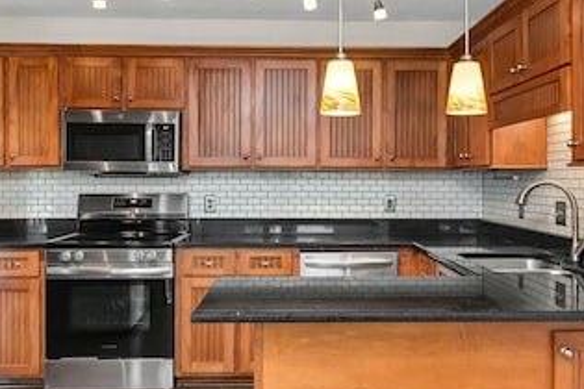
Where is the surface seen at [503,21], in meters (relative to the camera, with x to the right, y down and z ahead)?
(1.03, -0.84, 3.54)

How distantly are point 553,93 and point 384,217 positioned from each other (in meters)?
2.47

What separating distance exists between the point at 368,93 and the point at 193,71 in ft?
3.83

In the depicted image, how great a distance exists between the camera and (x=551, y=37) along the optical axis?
292 cm

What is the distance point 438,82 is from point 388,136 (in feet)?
1.65

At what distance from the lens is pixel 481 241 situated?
498 cm

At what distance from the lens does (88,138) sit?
4.97 metres

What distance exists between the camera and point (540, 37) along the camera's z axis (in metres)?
3.05

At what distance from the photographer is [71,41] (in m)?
5.31

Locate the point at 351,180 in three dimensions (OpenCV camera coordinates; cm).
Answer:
(43, -10, 531)

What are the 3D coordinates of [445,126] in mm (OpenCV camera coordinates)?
(1051, -460, 4971)

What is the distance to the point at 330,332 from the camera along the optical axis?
7.42 ft

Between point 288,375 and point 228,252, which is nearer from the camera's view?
point 288,375

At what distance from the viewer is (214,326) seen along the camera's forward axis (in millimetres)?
4597

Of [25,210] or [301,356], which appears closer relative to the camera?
[301,356]

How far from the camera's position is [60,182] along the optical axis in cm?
539

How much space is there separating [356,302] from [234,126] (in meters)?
2.95

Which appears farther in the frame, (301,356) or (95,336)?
(95,336)

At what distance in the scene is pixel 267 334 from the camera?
7.46 ft

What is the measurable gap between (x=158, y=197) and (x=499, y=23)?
2.74m

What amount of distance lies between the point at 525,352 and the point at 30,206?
408 centimetres
